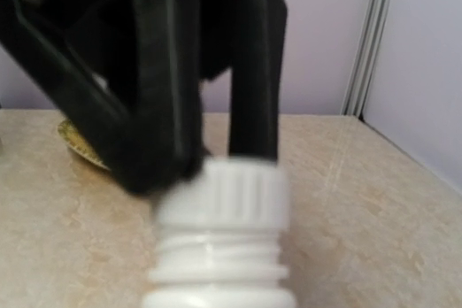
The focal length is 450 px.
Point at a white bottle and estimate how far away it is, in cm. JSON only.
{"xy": [217, 273], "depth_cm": 7.6}
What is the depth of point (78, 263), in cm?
42.0
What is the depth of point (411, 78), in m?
0.839
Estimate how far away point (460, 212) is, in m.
0.615
